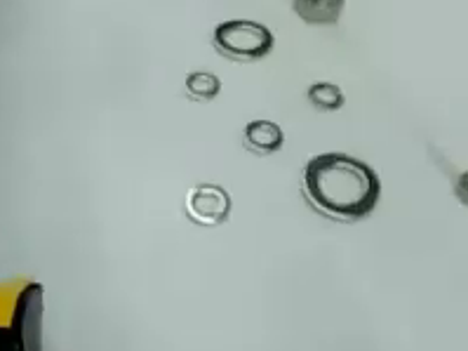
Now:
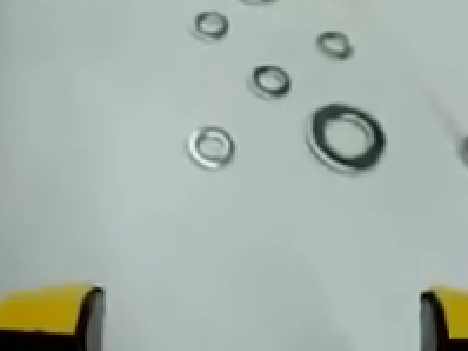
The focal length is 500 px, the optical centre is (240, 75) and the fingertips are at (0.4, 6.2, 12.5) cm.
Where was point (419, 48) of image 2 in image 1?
[410, 91]
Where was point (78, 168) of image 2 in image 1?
[78, 228]
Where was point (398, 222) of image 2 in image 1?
[398, 264]
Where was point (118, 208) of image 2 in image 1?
[118, 266]
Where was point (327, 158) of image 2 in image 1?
[322, 207]
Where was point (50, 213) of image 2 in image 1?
[52, 272]
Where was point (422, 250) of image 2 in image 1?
[422, 290]
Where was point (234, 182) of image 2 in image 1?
[230, 238]
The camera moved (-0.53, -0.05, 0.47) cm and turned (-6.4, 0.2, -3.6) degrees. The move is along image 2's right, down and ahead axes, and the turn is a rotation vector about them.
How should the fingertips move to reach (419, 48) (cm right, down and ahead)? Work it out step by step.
Same point in image 1: (410, 91)
Lens distortion: too large to triangulate
Depth: about 26.5 cm
Right of the camera: about 9.9 cm
Down from the camera: about -1.5 cm
Offset = (right, down, depth) - fingertips = (9.9, -1.5, 26.5) - (0.4, 6.2, 12.5) = (9.5, -7.7, 14.0) cm
Between the fingers? no
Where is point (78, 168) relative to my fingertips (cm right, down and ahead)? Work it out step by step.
Same point in image 1: (78, 228)
Lens distortion: too large to triangulate
Depth: about 18.8 cm
Right of the camera: about -6.4 cm
Down from the camera: about 3.7 cm
Offset = (right, down, depth) - fingertips = (-6.4, 3.7, 18.8) - (0.4, 6.2, 12.5) = (-6.8, -2.5, 6.3) cm
Between the fingers? no
